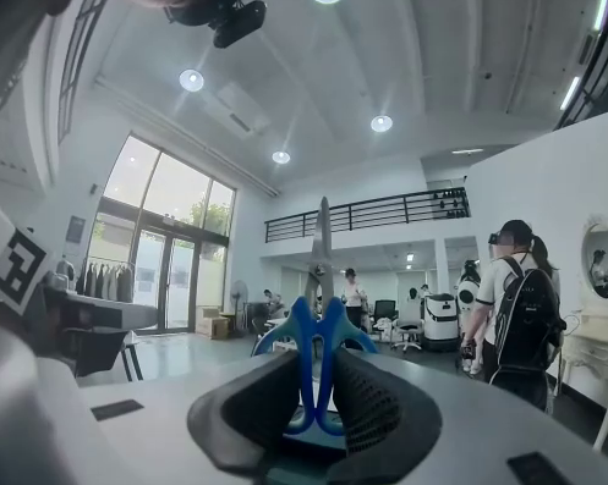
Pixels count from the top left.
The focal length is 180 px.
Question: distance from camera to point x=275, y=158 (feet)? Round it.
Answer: In camera coordinates, point x=275, y=158 has a depth of 17 ft.

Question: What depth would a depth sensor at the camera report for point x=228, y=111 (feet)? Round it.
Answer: Measured from the camera, point x=228, y=111 is 13 ft away.

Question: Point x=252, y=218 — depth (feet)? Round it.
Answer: Seen from the camera, point x=252, y=218 lies at a depth of 20 ft.

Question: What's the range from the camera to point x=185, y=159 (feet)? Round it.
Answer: Relative to the camera, point x=185, y=159 sits at a depth of 15 ft.

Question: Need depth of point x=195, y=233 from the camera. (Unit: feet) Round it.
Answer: The z-distance from the camera to point x=195, y=233 is 15 ft.

